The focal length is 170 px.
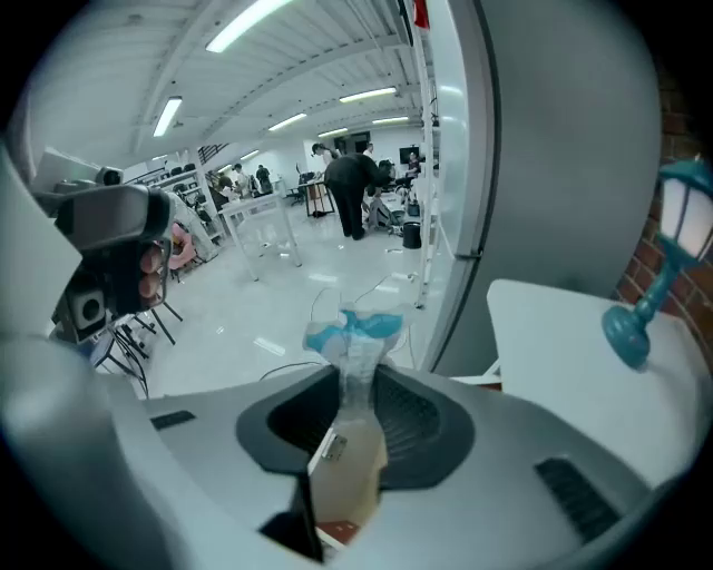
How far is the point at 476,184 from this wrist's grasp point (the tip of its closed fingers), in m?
0.324

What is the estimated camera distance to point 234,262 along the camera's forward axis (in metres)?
2.334

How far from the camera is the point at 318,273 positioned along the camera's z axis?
1.686 metres

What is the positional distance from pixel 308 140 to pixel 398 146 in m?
2.440

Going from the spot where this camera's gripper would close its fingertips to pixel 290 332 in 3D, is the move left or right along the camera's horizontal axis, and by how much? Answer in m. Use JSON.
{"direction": "left", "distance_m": 0.450}

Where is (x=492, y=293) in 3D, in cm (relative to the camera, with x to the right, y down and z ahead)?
(14.3, 1.1, 14.5)

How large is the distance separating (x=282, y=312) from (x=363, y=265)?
0.878 metres

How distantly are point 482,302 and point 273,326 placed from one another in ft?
4.211

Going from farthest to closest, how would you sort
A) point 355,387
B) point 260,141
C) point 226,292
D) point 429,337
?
point 260,141
point 226,292
point 429,337
point 355,387

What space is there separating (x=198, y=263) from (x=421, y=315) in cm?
386.6

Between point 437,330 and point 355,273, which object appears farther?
point 355,273

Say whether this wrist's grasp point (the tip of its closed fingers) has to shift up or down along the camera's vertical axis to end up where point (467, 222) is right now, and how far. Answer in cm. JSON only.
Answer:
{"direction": "up", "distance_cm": 16.4}

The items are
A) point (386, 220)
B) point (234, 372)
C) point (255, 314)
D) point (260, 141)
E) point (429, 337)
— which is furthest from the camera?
point (260, 141)

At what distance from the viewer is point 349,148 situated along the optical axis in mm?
4011

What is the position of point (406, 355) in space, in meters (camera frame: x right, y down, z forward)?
(0.280, 0.397, 0.852)

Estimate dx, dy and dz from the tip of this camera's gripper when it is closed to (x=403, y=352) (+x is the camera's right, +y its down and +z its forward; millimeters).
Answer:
(279, 332, 765)

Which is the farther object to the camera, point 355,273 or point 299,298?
point 355,273

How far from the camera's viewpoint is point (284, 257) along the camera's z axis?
2120 mm

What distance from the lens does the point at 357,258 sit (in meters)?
1.792

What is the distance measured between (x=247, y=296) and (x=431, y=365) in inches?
66.88

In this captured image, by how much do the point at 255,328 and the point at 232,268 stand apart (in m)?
1.505

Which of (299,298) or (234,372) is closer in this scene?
(234,372)

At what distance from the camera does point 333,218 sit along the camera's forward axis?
10.594ft

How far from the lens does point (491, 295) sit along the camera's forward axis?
0.474ft

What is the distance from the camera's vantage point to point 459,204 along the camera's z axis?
277 mm

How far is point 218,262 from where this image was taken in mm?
2484

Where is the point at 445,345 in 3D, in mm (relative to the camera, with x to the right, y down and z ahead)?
(297, 206, 495)
